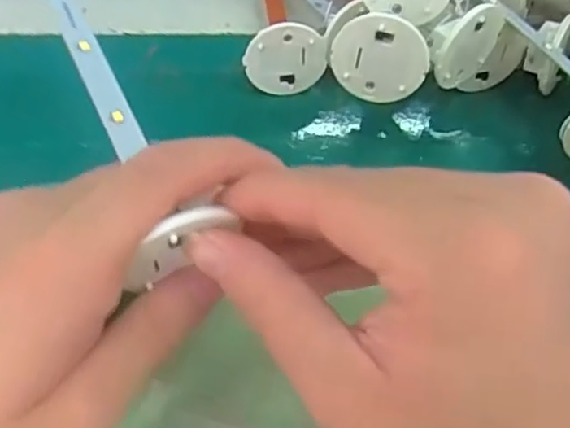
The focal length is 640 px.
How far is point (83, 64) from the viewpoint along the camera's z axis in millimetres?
217

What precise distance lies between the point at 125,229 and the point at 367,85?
145 mm

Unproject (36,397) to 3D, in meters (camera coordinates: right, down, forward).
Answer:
(-0.060, 0.044, 0.152)

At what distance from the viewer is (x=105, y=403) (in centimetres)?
16.9

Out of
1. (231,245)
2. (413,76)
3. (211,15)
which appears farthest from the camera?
(211,15)

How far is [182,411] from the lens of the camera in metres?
0.23

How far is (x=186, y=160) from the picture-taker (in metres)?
0.17

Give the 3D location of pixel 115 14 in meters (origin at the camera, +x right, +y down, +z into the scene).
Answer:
(-0.093, -0.109, 0.347)

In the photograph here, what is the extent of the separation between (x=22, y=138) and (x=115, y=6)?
0.315 feet

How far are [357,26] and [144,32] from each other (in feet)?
0.46

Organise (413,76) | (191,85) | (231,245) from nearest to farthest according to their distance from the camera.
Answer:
1. (231,245)
2. (413,76)
3. (191,85)

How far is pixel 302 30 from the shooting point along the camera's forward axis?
294mm

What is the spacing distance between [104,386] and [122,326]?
0.02 m

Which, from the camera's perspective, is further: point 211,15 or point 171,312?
point 211,15

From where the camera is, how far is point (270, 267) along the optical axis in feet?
0.55

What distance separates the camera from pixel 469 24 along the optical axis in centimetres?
26.5

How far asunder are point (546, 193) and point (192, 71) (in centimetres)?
21.4

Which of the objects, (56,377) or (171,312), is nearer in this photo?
(56,377)

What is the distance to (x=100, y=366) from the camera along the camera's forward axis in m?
0.17

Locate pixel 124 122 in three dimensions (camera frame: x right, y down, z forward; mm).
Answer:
(-52, -30, 206)

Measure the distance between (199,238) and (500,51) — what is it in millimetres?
206

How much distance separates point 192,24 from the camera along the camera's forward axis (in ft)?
1.14

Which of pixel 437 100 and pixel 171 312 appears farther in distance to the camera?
pixel 437 100
